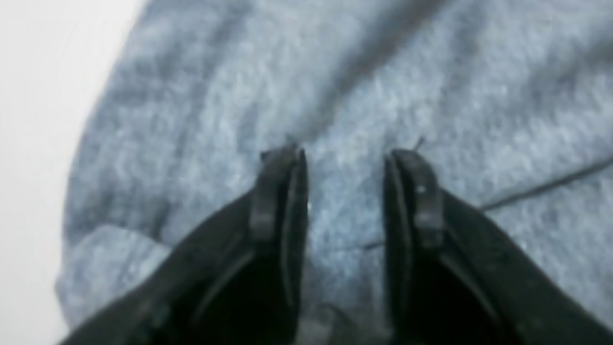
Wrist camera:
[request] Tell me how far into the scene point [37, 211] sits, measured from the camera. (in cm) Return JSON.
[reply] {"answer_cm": 11.0}
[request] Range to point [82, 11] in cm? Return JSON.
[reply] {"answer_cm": 10.6}
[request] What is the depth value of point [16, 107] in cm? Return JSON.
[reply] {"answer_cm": 10.9}
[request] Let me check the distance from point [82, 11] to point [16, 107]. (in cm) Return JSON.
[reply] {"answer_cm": 2.7}
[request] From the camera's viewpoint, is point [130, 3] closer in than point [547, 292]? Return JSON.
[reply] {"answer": false}
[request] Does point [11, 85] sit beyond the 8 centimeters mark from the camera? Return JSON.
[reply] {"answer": true}
